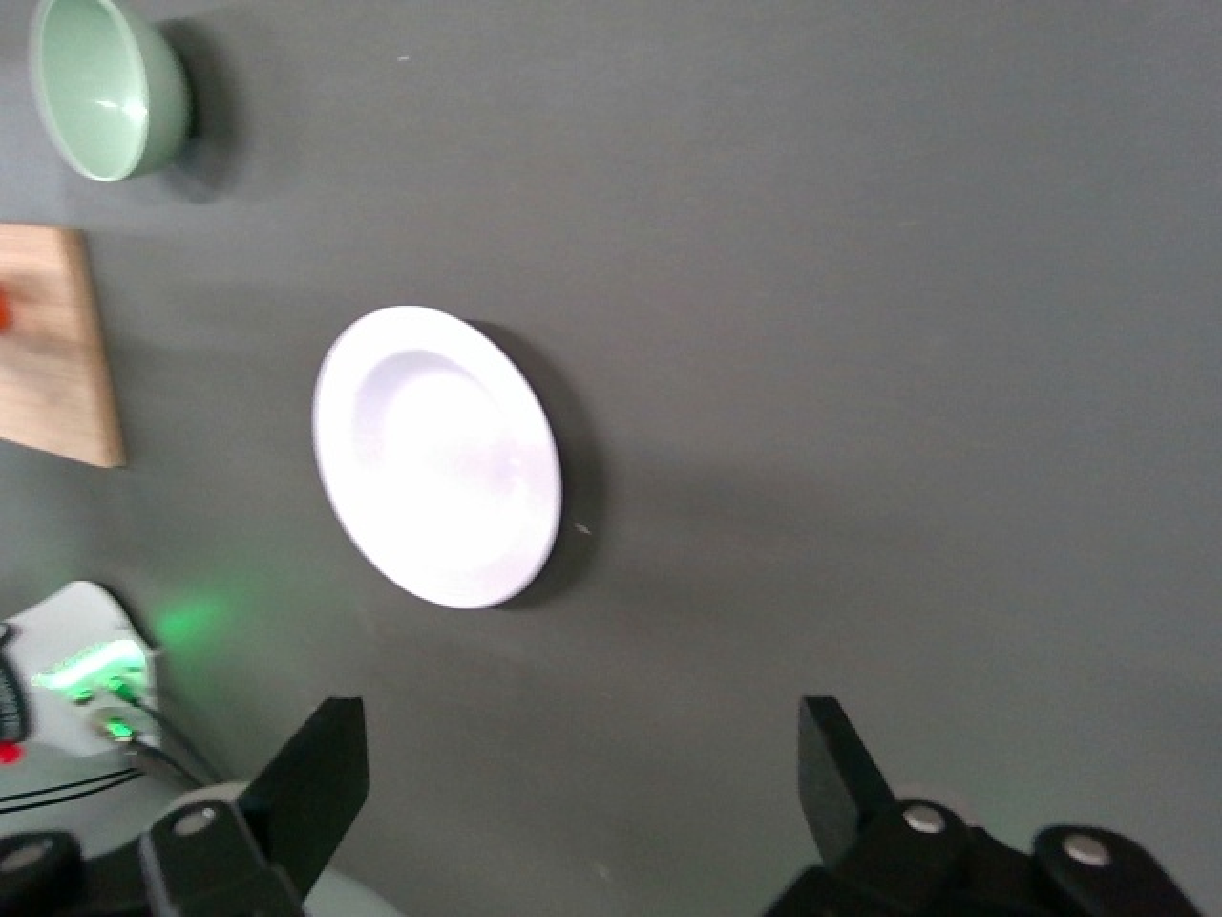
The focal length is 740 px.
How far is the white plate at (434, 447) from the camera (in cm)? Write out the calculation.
True size ≈ 21.9 cm
Edge pixels: (366, 315), (507, 597)
Apparent size = √((507 - 366)² + (597 - 315)²) = 315 px
Distance from the camera = focal length × true size / apparent size = 740 × 21.9 / 315 = 51.4 cm
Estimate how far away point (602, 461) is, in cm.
49.4
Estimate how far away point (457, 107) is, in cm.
47.5
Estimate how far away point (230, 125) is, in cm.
57.3
